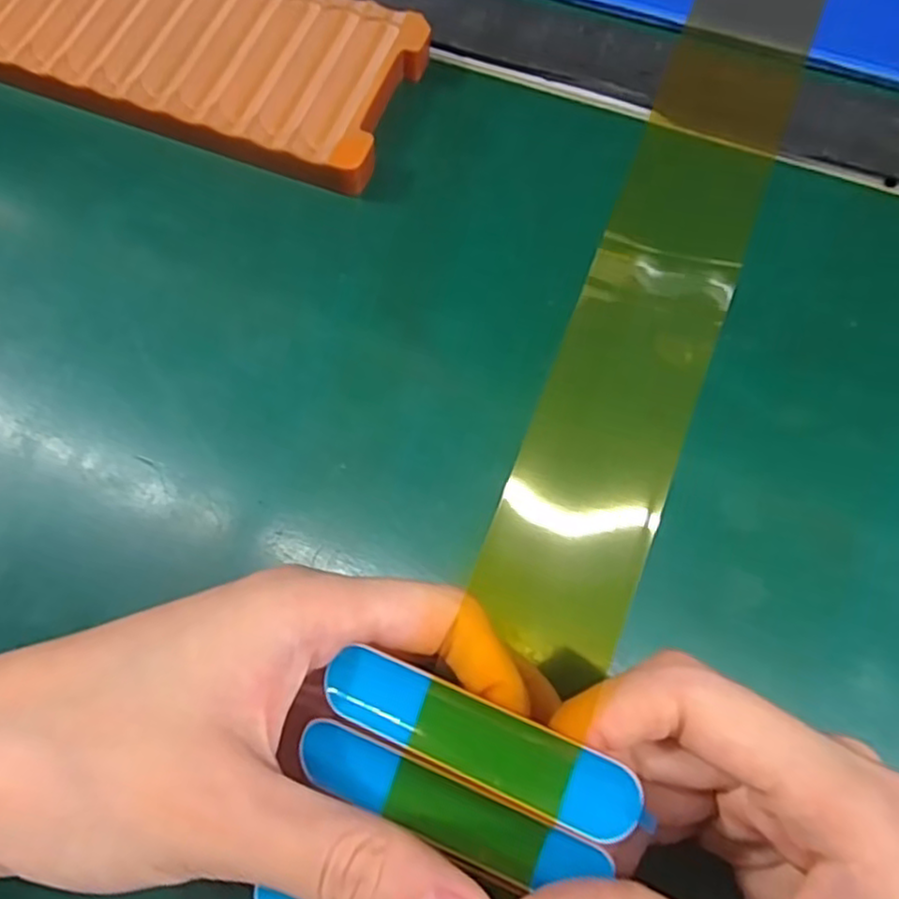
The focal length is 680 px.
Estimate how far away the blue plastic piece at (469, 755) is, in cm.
13.1
